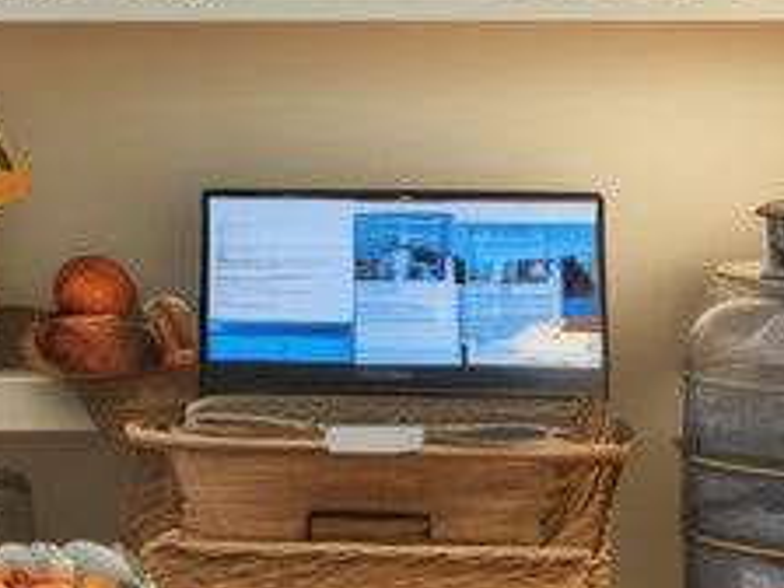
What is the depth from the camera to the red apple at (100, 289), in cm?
300.2
